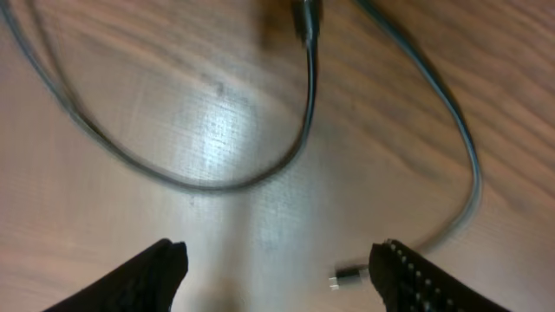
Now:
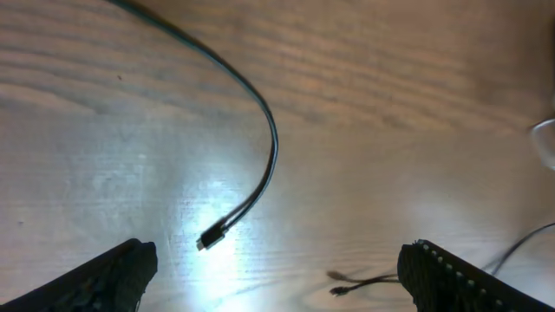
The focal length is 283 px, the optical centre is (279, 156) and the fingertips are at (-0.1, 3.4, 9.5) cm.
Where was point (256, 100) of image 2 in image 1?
[473, 170]
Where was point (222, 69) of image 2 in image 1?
[459, 129]
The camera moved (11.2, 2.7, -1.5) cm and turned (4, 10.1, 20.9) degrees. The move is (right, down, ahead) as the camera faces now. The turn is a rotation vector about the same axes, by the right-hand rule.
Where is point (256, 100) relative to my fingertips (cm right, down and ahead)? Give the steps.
Same point in image 1: (473, 170)
Lens distortion: small
Corrected for the turn = (473, 170) rotated by (-4, -10.1, -20.9) degrees = (404, 132)
Disparity in x = 404 - 256 = 148 px
Pixels from centre = 404 - 279 = 125 px
Depth = (focal length * move right - pixels from centre * move ahead) / disparity = (283 * 11.2 - 125 * (-1.5)) / 148 = (3169.6 - (-187.5)) / 148 = 3357.1 / 148 = 22.7 cm
Right of the camera = (x - centre x) * depth / focal length = (256 - 279) * 22.7 / 283 = -1.8 cm
Down from the camera = (y - centre y) * depth / focal length = (100 - 156) * 22.7 / 283 = -4.5 cm
From the fingertips = (right, down, depth) - fingertips = (-1.8, -4.5, 22.7) - (-0.1, 3.4, 9.5) = (-1.7, -7.9, 13.2) cm
If I closed now, would that point be between the fingertips? no
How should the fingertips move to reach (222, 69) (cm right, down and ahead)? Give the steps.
Same point in image 1: (459, 129)
Lens distortion: small
Corrected for the turn = (459, 129) rotated by (-4, -10.1, -20.9) degrees = (379, 102)
Disparity in x = 379 - 222 = 157 px
Pixels from centre = 379 - 279 = 100 px
Depth = (focal length * move right - pixels from centre * move ahead) / disparity = (283 * 11.2 - 100 * (-1.5)) / 157 = (3169.6 - (-150)) / 157 = 3319.6 / 157 = 21.1 cm
Right of the camera = (x - centre x) * depth / focal length = (222 - 279) * 21.1 / 283 = -4.2 cm
Down from the camera = (y - centre y) * depth / focal length = (69 - 156) * 21.1 / 283 = -6.5 cm
From the fingertips = (right, down, depth) - fingertips = (-4.2, -6.5, 21.1) - (-0.1, 3.4, 9.5) = (-4.1, -9.9, 11.6) cm
If I closed now, would that point be between the fingertips? no
